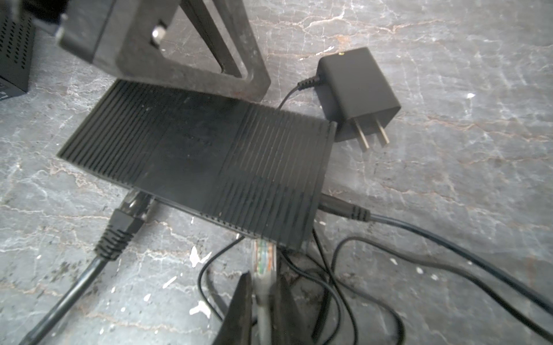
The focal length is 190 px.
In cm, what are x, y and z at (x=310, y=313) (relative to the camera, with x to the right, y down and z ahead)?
(2.4, 6.8, 10.1)

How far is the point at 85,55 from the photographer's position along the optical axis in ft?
0.210

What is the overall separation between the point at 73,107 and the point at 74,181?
0.063 meters

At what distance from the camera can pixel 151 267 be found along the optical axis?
0.111 m

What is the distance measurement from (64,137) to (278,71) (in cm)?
17.0

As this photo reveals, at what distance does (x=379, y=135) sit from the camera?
0.137 m

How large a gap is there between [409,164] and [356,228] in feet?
0.185

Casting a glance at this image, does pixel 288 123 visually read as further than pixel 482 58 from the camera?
No

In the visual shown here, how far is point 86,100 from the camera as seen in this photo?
15.7 cm

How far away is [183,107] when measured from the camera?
0.114 metres

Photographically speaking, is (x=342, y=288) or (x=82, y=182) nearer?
(x=342, y=288)

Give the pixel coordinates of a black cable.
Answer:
(117, 233)

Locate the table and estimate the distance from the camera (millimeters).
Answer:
(448, 179), 124 millimeters

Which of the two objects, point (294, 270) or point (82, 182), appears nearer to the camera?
point (294, 270)

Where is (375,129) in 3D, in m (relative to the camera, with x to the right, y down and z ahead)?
(0.073, -0.027, 0.128)

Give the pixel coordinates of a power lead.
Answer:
[344,209]

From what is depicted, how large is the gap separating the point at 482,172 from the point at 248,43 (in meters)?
0.164

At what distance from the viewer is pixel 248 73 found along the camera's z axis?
116 mm

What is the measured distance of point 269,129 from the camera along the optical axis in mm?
108

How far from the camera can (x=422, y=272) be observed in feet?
0.348
